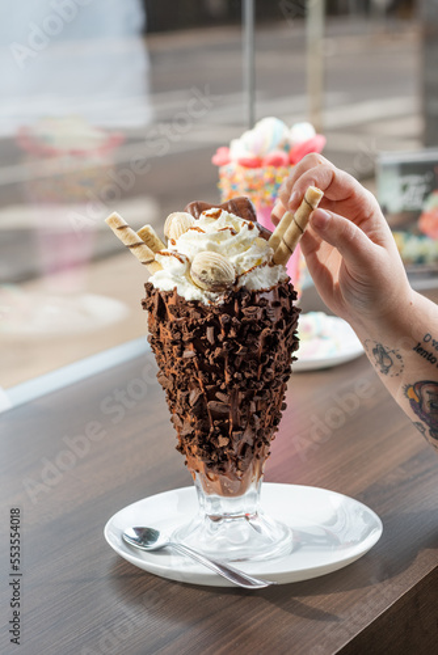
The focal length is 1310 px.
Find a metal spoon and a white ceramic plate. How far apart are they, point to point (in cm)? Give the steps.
Metal spoon: at (164, 541), depth ≈ 87.2 cm
White ceramic plate: at (289, 503), depth ≈ 93.2 cm
Offset in the image plane ≈ 8.8 cm
Depth offset = 93.2 − 87.2 = 6.0 cm
Straight-line distance = √(offset in the image plane² + depth offset²) = √(8.8² + 6.0²) = 10.7 cm
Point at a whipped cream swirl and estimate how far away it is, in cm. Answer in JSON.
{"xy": [223, 244], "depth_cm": 82.9}
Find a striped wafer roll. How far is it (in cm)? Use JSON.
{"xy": [294, 225], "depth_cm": 82.6}
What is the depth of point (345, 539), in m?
0.88
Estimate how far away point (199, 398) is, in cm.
83.7
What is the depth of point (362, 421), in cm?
108.0
